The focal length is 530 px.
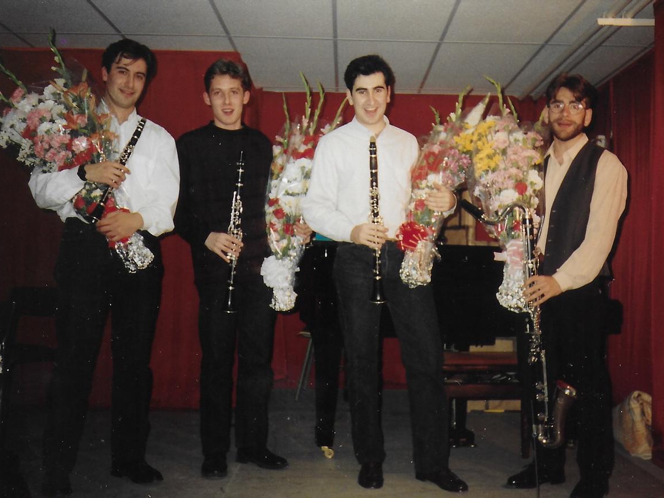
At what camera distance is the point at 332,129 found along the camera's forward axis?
291cm

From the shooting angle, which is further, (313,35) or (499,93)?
(313,35)

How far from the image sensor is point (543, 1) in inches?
132

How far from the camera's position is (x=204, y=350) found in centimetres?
259

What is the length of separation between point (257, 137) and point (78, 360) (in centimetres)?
135

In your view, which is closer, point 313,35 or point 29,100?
point 29,100

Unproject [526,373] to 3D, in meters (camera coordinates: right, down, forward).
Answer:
(0.98, 0.63, 2.66)

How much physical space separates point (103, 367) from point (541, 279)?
127 inches

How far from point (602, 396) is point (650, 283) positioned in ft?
6.61

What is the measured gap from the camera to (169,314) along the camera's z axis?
4.12 m

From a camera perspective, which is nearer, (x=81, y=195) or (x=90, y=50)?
(x=81, y=195)

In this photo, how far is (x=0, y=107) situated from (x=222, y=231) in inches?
45.6

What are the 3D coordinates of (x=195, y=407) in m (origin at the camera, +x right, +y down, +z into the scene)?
(-1.04, 1.21, 4.05)

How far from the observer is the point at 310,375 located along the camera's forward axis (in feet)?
16.7

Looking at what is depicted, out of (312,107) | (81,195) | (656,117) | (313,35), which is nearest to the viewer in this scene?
(81,195)

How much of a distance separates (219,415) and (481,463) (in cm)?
142

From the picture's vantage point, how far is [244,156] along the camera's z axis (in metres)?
2.64

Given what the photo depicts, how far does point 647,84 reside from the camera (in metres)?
4.08

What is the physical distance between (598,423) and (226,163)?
2.08m

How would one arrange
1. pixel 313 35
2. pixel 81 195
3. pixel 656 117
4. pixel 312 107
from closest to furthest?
1. pixel 81 195
2. pixel 656 117
3. pixel 313 35
4. pixel 312 107

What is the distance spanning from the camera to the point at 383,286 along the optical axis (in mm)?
2416

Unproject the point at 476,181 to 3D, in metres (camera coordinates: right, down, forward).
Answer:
(0.67, -0.31, 2.46)

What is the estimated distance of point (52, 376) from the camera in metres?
2.31
